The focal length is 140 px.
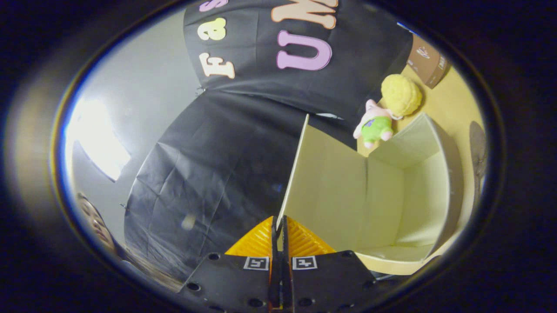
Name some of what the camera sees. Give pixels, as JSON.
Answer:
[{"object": "brown cardboard carton", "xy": [428, 58]}, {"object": "yellow knobbly ball", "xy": [401, 94]}, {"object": "yellow desk", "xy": [443, 104]}, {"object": "cream cardboard storage box", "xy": [428, 187]}]

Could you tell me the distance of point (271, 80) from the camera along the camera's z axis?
81.2 centimetres

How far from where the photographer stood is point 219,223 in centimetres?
56.0

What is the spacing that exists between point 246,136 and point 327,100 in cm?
57.7

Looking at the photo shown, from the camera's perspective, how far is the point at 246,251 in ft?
0.258

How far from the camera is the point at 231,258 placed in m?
0.062

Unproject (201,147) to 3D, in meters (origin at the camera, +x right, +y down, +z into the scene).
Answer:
(-0.452, -0.094, 0.714)

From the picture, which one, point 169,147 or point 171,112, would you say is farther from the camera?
point 171,112

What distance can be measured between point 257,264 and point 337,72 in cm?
89.7

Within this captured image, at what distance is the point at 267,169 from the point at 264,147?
150mm

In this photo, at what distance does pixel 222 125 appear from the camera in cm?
80.2

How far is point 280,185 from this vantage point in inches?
27.23

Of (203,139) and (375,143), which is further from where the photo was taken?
(203,139)

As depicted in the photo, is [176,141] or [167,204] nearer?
[167,204]

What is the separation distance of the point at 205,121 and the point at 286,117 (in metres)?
0.536

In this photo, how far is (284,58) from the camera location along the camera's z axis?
2.044 ft

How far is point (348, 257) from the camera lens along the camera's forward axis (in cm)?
6.1

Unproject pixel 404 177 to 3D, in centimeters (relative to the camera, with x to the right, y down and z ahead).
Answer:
(35.0, 4.9, 29.5)
